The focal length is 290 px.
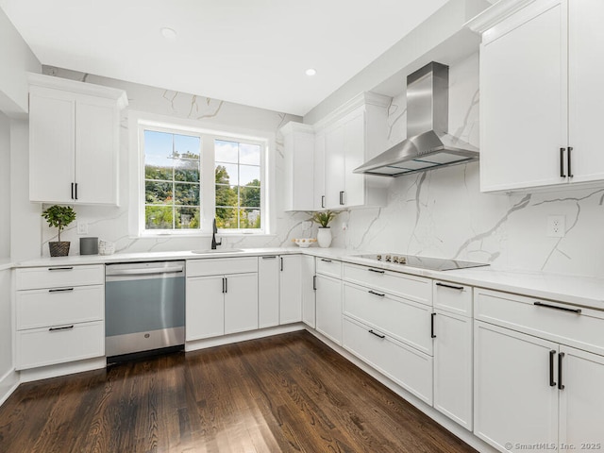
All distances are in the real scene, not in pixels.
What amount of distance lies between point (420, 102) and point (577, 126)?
1.22m

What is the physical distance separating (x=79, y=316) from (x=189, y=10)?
259 cm

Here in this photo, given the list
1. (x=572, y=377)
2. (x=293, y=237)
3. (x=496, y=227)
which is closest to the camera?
(x=572, y=377)

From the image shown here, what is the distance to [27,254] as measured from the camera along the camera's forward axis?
2.67m

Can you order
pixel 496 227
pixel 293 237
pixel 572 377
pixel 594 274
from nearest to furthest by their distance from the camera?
1. pixel 572 377
2. pixel 594 274
3. pixel 496 227
4. pixel 293 237

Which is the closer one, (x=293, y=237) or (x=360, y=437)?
(x=360, y=437)

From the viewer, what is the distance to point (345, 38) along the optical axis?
245 centimetres

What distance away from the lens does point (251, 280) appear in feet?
10.4

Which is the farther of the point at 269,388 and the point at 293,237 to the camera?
the point at 293,237

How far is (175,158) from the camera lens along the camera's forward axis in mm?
3518

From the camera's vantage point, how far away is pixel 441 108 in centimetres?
236

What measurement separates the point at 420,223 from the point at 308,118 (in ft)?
7.55

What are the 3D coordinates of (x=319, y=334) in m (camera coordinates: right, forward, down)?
(0.19, 3.21, 1.19)

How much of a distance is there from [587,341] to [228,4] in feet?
9.20

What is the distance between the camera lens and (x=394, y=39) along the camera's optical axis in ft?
8.05

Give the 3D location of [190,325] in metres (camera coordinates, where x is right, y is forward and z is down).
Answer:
(-1.11, 2.87, 0.98)

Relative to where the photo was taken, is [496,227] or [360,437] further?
[496,227]

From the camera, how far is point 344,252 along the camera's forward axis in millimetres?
3213

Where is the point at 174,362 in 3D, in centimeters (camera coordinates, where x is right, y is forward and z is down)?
(-117, 266, 125)

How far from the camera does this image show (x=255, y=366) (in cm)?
256

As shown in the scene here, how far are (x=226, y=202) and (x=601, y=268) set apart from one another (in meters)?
3.46

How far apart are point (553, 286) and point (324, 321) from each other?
2.03 m

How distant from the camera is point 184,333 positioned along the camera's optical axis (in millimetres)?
2854
